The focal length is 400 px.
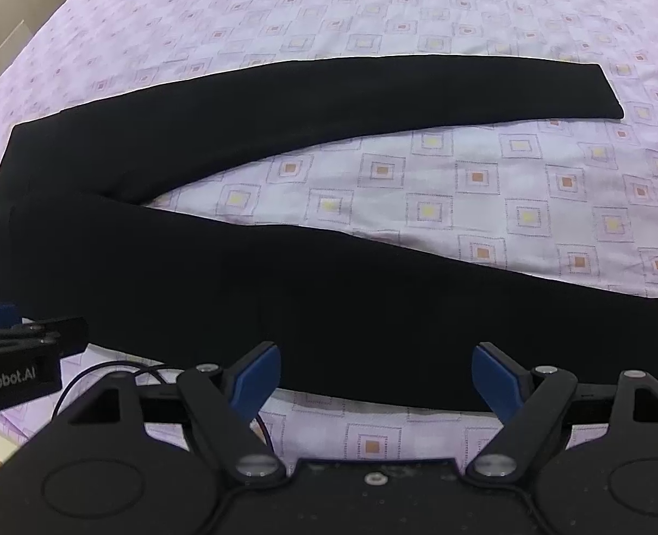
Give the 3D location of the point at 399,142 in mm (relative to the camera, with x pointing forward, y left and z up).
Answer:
(341, -61, 111)

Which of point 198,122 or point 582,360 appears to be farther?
point 198,122

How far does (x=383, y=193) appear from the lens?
1.057 feet

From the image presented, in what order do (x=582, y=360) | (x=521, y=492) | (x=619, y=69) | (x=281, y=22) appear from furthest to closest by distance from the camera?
(x=281, y=22), (x=619, y=69), (x=582, y=360), (x=521, y=492)

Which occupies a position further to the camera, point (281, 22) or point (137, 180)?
point (281, 22)

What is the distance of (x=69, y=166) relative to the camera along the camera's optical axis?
39.3 cm

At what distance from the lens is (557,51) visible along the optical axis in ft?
1.22

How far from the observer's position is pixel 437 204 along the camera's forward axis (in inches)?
12.19

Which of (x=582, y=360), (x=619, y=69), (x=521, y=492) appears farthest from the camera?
(x=619, y=69)

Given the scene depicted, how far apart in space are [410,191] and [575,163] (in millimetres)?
156

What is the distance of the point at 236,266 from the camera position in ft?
1.02

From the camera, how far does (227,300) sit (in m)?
0.30

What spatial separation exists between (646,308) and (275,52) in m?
0.47

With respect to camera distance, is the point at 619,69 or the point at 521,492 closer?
the point at 521,492

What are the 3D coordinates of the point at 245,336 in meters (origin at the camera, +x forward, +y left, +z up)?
(0.291, 0.062, -0.050)

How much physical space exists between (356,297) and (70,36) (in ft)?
2.79

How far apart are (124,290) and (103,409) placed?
0.27m

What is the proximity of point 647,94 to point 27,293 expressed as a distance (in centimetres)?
72.2

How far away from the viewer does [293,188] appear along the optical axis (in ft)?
1.12

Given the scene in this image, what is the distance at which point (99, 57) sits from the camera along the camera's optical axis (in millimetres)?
532

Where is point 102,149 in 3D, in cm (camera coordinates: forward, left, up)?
(39.5, 26.1, 13.1)

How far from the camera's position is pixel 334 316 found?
0.937 ft

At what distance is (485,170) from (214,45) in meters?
0.39
